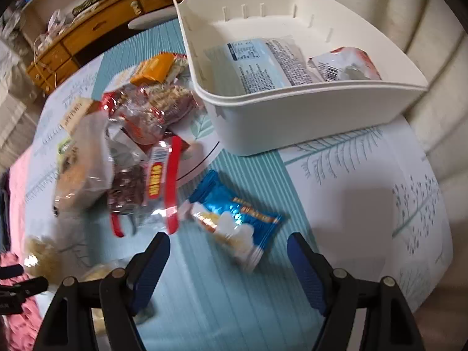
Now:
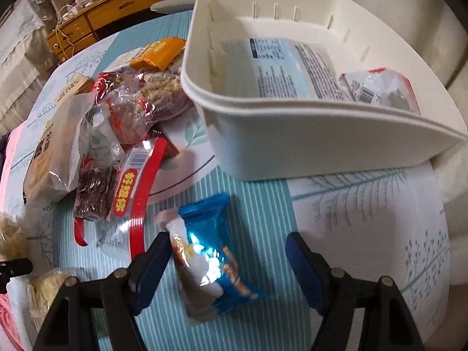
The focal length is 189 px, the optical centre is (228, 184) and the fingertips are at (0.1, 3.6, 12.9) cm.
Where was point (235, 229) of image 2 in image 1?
[246, 194]
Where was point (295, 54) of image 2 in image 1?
[267, 51]
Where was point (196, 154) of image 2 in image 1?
[204, 144]
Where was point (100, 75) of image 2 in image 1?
[105, 94]
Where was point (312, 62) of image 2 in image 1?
[282, 55]
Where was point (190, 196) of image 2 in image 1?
[205, 176]
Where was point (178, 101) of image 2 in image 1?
[182, 106]
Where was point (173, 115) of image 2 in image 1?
[180, 117]
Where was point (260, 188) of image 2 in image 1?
[258, 160]
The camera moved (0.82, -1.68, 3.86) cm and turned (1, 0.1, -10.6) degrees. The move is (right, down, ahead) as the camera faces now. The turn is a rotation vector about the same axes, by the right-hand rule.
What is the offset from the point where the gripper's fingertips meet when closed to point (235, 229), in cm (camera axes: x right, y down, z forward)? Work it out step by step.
Same point in image 1: (246, 194)
Lens distortion: small
Without the rotation = (246, 194) rotated by (-1, -0.1, 10.6) degrees = (243, 200)
Disparity in y = 200 − 229 = -29 px
Pixels from centre = 200 − 184 = 16 px
Depth = (focal length × move down − pixels from centre × move ahead) / disparity = (189 × (-1.68) − 16 × 3.86) / (-29) = (-317.52 − 61.76) / (-29) = -379.28 / (-29) = 13.1 cm
Right of the camera = (x − centre x) × depth / focal length = (235 − 228) × 13.1 / 189 = 0.5 cm
Down from the camera = (y − centre y) × depth / focal length = (229 − 184) × 13.1 / 189 = 3.1 cm
Offset = (right, down, depth) − fingertips = (0.5, 3.1, 13.1) − (0.1, 3.6, 12.9) = (0.4, -0.5, 0.2) cm
Is that point where the fingertips would close? yes
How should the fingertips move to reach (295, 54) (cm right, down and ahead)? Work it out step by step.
Same point in image 1: (267, 51)
Lens distortion: too large to triangulate
Depth by eye ≈ 14.3 cm
Right of the camera ≈ 6.4 cm
Down from the camera ≈ -12.5 cm
Offset = (right, down, depth) − fingertips = (6.4, -12.5, 14.3) − (0.1, 3.6, 12.9) = (6.3, -16.1, 1.4) cm
Is that point where the fingertips would close? no
